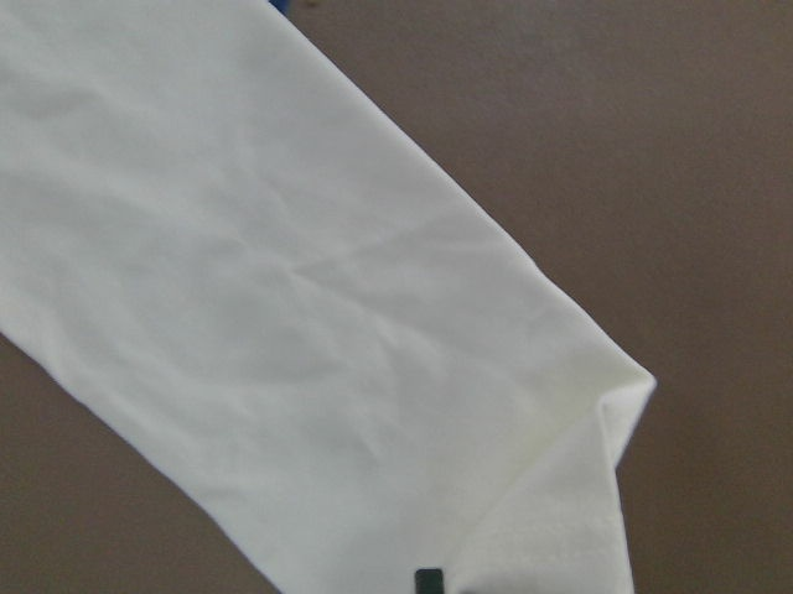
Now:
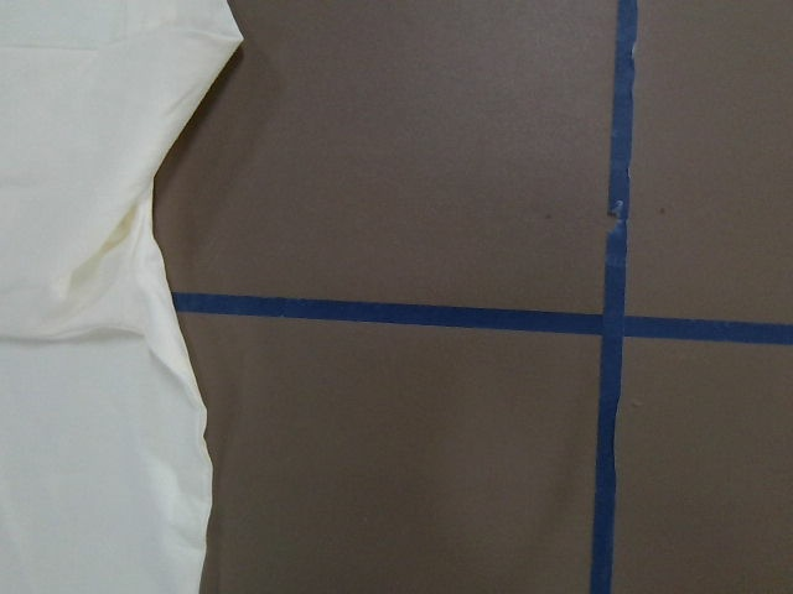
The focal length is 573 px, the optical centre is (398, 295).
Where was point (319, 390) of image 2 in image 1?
out of view
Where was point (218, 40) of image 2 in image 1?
out of view
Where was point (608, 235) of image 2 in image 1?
out of view
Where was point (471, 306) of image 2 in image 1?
out of view
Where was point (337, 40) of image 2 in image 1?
out of view
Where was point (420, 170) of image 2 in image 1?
out of view
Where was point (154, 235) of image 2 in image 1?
out of view
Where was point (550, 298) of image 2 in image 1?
out of view
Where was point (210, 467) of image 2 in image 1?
out of view
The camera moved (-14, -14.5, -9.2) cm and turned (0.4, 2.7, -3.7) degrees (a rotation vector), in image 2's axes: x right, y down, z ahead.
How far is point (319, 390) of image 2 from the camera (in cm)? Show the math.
Same point in image 1: out of view, so can't triangulate
Depth ~ 28.5 cm
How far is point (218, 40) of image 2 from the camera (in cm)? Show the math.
Same point in image 1: out of view, so can't triangulate
Depth ~ 29.6 cm
